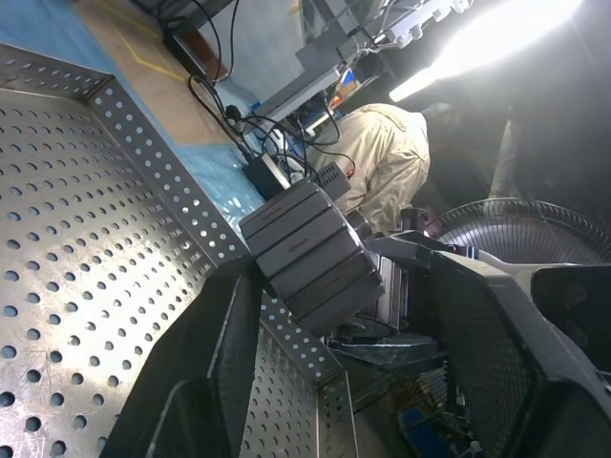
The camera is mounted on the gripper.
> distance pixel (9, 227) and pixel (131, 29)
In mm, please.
582 millimetres.
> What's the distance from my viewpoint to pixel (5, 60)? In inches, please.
9.3 inches.
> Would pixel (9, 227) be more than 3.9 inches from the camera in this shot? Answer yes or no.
Yes.
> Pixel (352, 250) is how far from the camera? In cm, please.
9.7 centimetres.
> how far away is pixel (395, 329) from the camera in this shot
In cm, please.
14.2 centimetres.
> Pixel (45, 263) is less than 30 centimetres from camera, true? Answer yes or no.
Yes.
